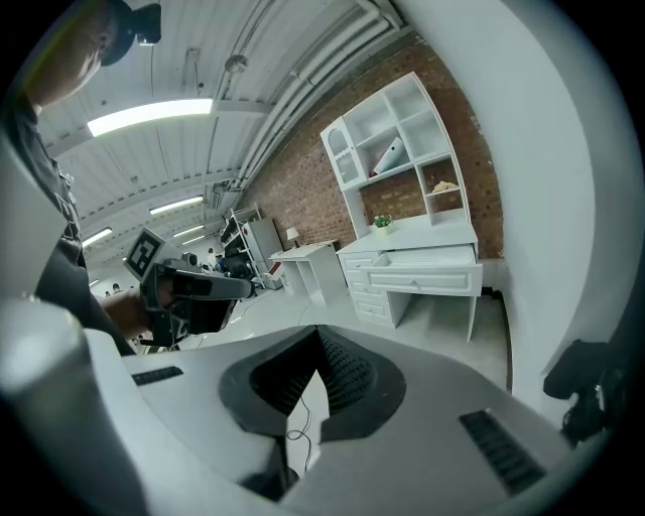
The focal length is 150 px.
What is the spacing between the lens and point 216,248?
5.101 m

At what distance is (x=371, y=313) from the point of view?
130.7 centimetres

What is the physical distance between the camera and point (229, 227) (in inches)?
143.19

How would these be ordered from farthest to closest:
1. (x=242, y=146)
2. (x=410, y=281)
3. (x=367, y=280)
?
(x=242, y=146), (x=367, y=280), (x=410, y=281)

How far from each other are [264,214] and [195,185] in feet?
5.685

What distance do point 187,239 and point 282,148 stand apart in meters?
4.788

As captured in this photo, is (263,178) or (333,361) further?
(263,178)

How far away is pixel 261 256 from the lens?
2990 mm

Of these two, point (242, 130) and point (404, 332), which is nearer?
point (404, 332)

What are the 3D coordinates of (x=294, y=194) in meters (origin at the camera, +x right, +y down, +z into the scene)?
(-0.383, -0.987, 2.470)

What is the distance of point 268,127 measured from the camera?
5.547ft

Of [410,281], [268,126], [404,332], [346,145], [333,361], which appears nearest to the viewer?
[333,361]

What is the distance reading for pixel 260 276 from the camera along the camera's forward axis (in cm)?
334.3

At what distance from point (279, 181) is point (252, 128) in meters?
1.069

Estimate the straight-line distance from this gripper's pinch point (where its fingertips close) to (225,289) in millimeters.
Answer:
128

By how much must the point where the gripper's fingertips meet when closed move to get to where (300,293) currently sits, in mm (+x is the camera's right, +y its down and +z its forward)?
(-279, 671, 2456)

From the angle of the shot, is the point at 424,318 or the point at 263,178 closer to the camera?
the point at 424,318

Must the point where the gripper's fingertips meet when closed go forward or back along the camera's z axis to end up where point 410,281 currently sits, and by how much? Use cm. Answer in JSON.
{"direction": "forward", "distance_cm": 56.1}

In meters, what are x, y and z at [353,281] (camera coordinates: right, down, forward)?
(0.320, 0.265, 1.317)

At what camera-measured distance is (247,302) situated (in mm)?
2908

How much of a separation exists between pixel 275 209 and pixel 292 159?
114.8 centimetres

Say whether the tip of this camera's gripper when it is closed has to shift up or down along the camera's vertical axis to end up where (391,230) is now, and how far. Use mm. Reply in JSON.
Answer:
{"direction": "up", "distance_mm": 256}

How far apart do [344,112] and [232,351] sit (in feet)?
6.919

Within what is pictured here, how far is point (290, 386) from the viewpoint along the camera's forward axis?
7.5cm

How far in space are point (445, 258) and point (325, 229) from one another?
5.645 ft

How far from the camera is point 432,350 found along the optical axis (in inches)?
32.65

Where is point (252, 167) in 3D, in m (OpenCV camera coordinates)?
(-1.304, -1.697, 2.696)
